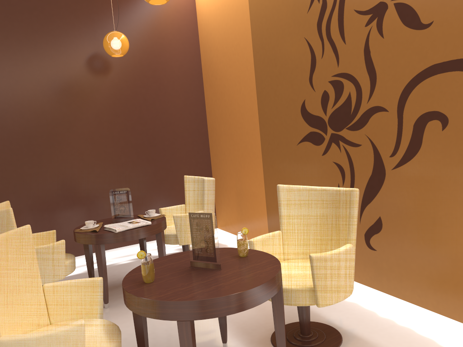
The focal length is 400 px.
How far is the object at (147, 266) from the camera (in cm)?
209.7
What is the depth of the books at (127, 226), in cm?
368.3
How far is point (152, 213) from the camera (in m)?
4.039
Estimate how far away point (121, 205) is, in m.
3.930
